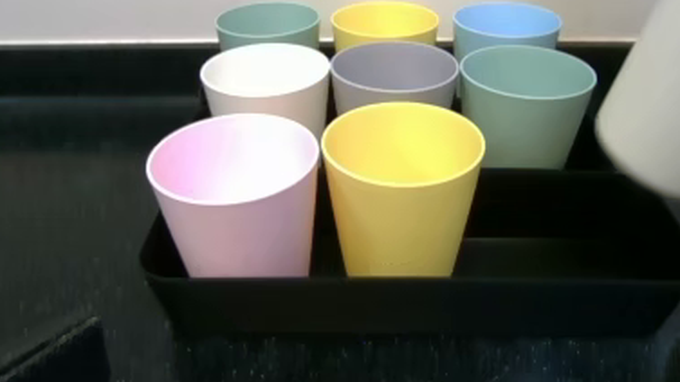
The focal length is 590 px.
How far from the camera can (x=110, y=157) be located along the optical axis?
16.97 inches

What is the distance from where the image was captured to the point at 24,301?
1.033 feet

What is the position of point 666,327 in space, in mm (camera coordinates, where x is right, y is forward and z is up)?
(162, 286, -67)

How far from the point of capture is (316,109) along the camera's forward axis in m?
0.34

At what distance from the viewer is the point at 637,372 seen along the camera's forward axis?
26.5 cm

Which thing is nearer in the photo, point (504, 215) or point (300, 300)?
point (300, 300)

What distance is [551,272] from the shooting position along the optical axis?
31.8 centimetres

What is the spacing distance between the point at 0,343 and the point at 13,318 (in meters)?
0.02

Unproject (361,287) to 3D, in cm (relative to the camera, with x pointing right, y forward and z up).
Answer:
(1.0, 26.0, -4.3)

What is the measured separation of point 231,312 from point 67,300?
0.337 ft

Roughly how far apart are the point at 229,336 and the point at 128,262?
0.292ft

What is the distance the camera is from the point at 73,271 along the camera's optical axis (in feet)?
1.09

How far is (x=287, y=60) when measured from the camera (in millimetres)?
364

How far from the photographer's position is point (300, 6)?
1.391ft

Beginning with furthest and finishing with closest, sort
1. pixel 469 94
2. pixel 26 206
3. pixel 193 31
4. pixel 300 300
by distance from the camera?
pixel 193 31 > pixel 26 206 > pixel 469 94 > pixel 300 300

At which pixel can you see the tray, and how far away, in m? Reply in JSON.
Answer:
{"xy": [419, 301], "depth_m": 0.266}

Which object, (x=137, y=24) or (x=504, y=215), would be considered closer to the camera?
(x=504, y=215)

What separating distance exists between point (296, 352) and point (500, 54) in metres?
0.21
